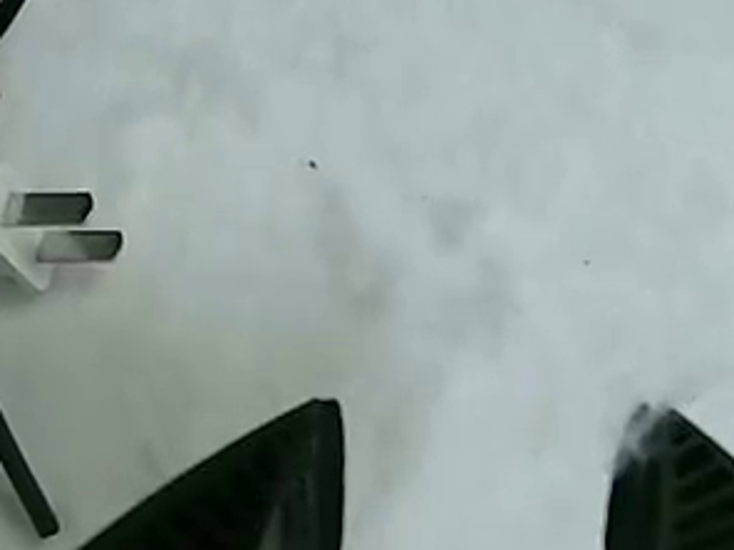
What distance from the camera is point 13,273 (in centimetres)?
20.0

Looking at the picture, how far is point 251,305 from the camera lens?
0.664 ft

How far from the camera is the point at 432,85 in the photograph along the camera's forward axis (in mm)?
214

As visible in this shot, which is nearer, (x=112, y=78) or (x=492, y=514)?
(x=492, y=514)

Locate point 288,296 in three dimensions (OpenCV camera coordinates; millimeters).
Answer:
(-14, 4, 202)

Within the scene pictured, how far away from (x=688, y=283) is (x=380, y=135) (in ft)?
0.205

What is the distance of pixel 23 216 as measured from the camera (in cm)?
19.2

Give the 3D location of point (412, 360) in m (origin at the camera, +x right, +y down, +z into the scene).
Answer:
(0.008, 0.015, 0.198)

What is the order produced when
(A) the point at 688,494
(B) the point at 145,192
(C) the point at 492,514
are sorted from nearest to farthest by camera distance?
1. (A) the point at 688,494
2. (C) the point at 492,514
3. (B) the point at 145,192

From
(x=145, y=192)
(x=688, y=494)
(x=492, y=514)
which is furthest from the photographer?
(x=145, y=192)

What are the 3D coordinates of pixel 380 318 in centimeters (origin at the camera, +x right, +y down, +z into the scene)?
(0.2, 0.8, 20.1)

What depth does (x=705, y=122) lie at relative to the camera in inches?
8.24

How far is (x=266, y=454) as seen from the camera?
0.414 ft

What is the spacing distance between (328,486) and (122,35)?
0.399 ft

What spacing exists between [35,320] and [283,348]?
45 millimetres

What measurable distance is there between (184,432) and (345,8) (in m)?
0.088

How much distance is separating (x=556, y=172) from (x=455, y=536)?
69 mm

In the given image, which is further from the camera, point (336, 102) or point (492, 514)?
point (336, 102)

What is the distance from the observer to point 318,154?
0.692ft

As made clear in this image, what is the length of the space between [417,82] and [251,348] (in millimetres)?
60

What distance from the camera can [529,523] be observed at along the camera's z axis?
0.188 metres

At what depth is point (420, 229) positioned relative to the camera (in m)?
0.205
